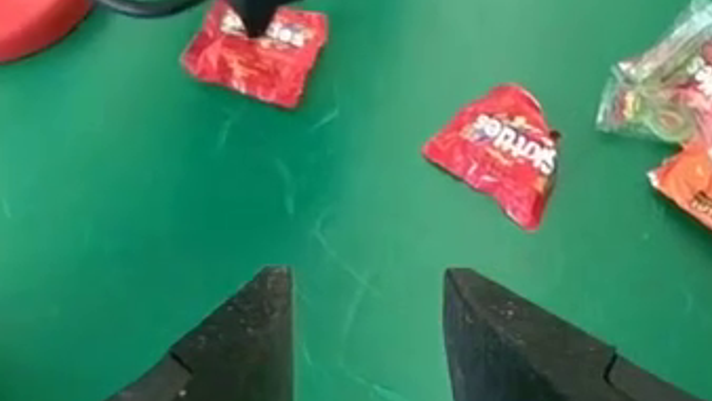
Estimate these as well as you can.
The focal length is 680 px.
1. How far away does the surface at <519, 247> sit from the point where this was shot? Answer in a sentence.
It's about 390mm away.
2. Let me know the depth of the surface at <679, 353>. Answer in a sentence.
I'd estimate 366mm.
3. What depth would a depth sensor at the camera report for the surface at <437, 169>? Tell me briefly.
Maybe 410mm.
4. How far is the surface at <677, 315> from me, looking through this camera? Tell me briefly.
Maybe 374mm.
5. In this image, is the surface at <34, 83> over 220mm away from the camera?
yes
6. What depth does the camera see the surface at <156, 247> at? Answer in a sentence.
The camera is 391mm from the surface at <156, 247>.
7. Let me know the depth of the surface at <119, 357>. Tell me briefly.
364mm or so.
